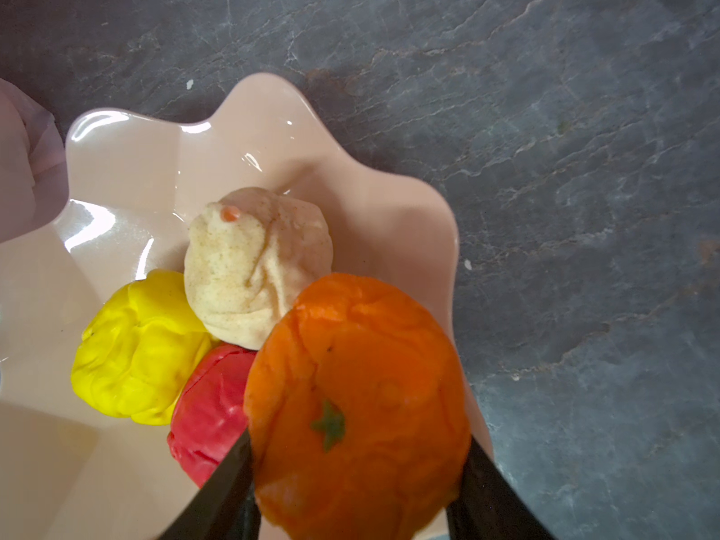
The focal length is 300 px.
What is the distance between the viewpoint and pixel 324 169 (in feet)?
0.497

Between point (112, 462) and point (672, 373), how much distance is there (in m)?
0.306

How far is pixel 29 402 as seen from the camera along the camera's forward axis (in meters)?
0.156

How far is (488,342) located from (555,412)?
0.157ft

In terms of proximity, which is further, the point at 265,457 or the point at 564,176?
the point at 564,176

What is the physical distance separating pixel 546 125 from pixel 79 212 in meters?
0.278

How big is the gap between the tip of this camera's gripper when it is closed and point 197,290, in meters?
0.077

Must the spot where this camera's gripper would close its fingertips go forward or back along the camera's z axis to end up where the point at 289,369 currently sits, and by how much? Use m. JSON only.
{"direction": "back", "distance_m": 0.018}

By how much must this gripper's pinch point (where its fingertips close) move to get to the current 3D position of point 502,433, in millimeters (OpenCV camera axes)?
(84, 37, 80)

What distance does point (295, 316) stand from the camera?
0.085m

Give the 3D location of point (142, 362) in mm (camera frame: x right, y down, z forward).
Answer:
(-98, 39, 134)

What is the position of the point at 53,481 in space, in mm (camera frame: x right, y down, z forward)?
(-155, 100, 151)

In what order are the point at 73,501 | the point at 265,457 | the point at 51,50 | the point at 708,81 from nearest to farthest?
the point at 265,457
the point at 73,501
the point at 708,81
the point at 51,50

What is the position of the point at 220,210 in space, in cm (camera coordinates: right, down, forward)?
(-5.2, -2.1, 11.2)

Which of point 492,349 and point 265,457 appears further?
point 492,349

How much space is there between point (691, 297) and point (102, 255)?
0.333m

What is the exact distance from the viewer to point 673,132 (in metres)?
0.183

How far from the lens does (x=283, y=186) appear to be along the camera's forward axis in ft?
0.530

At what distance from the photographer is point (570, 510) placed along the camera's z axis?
0.168 metres

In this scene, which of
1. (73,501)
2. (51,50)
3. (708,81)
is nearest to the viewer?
(73,501)

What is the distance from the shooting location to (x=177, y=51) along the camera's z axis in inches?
8.81

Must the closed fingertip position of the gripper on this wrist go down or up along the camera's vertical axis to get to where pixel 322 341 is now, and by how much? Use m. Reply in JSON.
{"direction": "up", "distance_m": 0.031}

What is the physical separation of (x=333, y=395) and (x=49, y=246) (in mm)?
188

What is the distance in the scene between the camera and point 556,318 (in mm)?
179

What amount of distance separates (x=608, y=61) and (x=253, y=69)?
23.3cm

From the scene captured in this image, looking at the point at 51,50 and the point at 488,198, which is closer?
the point at 488,198

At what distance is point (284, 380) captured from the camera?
7.6cm
